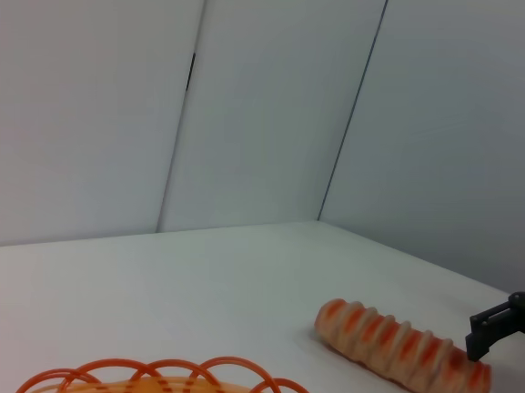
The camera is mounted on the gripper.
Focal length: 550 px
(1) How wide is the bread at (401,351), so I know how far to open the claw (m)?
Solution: ~0.046 metres
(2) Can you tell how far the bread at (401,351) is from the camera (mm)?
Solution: ~430 millimetres
